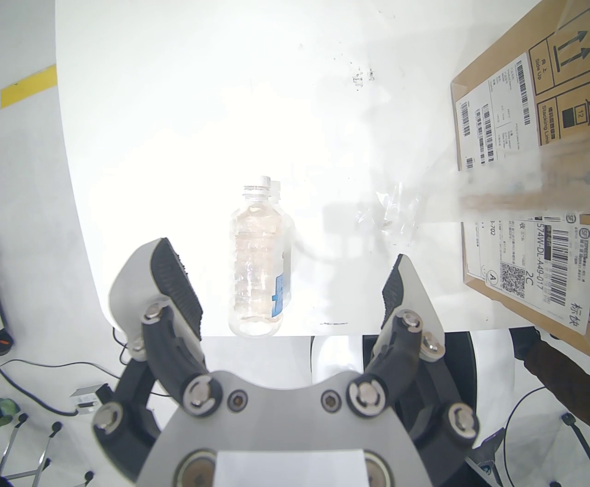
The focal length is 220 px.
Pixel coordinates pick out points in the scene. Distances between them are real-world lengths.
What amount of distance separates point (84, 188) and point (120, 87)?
0.149 metres

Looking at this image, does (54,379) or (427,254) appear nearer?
(427,254)

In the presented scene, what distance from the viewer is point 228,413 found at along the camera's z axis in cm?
5.3

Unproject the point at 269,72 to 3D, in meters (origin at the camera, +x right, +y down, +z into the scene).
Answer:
(-0.020, -0.205, 0.252)

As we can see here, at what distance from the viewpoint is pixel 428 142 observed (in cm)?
24.8

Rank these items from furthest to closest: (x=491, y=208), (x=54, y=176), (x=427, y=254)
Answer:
(x=54, y=176), (x=427, y=254), (x=491, y=208)

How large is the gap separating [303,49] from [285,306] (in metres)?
0.317

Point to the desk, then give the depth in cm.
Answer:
[185,115], 27.1 cm

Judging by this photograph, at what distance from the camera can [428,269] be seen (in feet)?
0.902

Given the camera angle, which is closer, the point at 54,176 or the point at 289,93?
the point at 289,93

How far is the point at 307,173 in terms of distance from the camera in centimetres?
27.0

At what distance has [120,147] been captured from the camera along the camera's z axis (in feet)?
0.939

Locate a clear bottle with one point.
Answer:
(256, 258)

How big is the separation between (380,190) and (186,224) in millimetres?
254

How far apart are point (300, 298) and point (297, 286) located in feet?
0.058

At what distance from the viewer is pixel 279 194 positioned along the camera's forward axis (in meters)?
0.278

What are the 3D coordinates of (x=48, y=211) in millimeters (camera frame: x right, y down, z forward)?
(-1180, -170, 1010)

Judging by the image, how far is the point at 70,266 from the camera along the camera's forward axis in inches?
40.61

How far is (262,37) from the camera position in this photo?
0.805 feet
